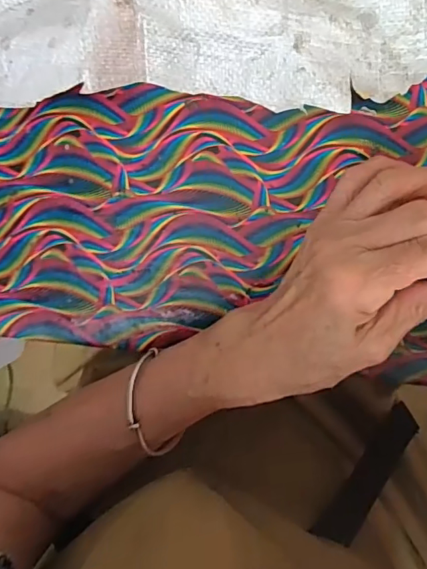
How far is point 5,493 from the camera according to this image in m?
0.345

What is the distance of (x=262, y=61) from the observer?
0.922 feet

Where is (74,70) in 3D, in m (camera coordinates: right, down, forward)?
(-0.089, -0.143, 0.299)

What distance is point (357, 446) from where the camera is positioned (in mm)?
398

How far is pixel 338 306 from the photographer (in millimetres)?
217

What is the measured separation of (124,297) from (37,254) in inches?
2.75

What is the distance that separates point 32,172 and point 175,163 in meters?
0.104

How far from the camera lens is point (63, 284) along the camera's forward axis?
1.204ft

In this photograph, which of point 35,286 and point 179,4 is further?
point 35,286

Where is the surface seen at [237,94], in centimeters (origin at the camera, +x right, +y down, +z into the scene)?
(1.6, -13.0, 29.6)

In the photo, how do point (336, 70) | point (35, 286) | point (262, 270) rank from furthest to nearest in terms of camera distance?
point (35, 286)
point (262, 270)
point (336, 70)

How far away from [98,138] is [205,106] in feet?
0.262

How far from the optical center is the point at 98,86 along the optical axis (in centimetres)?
30.5

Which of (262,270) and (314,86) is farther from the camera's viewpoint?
(262,270)

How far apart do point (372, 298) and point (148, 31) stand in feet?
0.752

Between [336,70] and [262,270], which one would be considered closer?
[336,70]

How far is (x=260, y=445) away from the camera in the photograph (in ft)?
1.295

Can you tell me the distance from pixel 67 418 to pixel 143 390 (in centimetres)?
5.7

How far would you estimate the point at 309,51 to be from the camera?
0.268 m

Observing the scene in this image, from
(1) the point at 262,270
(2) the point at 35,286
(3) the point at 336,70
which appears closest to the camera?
(3) the point at 336,70

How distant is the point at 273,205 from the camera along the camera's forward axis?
0.320 metres

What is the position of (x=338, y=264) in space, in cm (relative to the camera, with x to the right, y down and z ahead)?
(6.0, -1.2, 21.7)

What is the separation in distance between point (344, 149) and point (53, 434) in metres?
0.256
